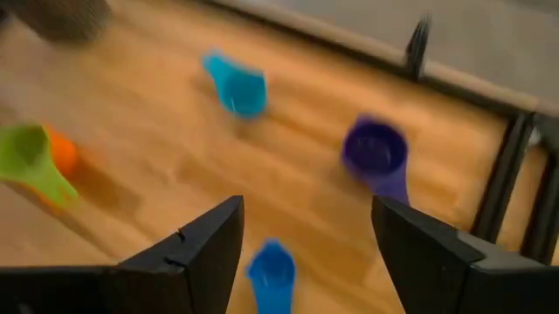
<question>If the photo were rotated 90 degrees counterclockwise, would the green measuring cup located at <28, 167> appear below or above the purple cup located at <376, 146>?
Options: above | below</question>
<answer>below</answer>
<question>To wedge a folded napkin into the gap between the green measuring cup located at <28, 167> and the purple cup located at <376, 146>, which side of the purple cup located at <376, 146> should it go against, from the camera's view: right or left?
Options: right | left</question>
<answer>left</answer>
